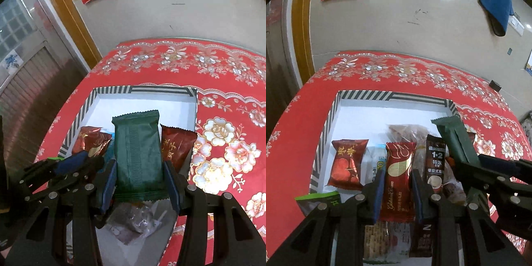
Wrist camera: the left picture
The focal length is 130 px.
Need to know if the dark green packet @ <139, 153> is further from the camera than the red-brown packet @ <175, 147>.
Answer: no
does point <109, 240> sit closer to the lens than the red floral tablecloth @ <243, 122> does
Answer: yes
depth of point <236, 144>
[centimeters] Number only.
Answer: 15.5
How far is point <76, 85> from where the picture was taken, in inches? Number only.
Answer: 23.5
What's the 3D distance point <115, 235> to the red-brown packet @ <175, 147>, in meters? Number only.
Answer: 0.145
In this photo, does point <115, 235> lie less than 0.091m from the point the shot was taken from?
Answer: no
